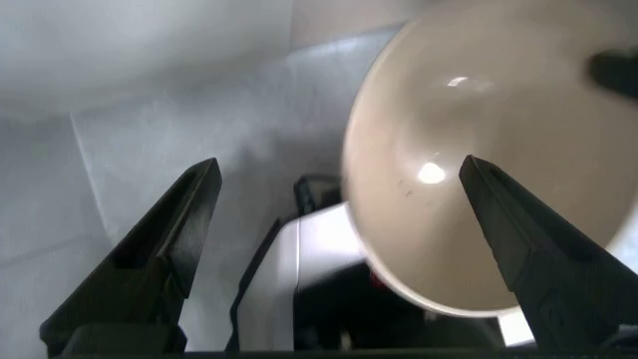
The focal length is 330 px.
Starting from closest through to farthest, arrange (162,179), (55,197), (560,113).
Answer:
(560,113)
(55,197)
(162,179)

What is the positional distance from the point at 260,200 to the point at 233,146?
0.127 m

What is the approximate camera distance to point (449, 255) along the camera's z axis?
178mm

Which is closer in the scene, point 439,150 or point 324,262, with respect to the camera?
point 439,150

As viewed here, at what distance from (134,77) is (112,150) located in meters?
0.244

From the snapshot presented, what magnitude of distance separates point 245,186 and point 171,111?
0.699ft

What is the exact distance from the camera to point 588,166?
0.479 ft

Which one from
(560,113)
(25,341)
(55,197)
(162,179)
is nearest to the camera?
(560,113)

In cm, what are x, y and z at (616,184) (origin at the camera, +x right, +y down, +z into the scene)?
(13.1, 0.1, 13.9)

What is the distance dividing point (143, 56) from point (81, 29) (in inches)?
3.80

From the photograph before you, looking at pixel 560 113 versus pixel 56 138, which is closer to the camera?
pixel 560 113

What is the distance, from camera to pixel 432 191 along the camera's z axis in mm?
180

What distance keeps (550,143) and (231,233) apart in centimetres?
61.7

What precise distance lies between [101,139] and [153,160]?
106 millimetres

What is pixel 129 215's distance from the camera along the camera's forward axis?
657 millimetres

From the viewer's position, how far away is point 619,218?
0.139 m

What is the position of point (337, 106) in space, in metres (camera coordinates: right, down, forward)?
(0.045, -0.164, 0.698)

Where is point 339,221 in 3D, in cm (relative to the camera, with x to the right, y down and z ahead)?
(3.3, 5.8, 47.5)

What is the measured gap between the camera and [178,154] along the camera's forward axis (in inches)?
26.07

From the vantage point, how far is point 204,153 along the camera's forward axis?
2.195ft

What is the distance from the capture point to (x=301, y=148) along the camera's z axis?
692 millimetres

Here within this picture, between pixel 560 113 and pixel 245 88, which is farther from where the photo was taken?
pixel 245 88

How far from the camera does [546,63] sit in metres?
0.138
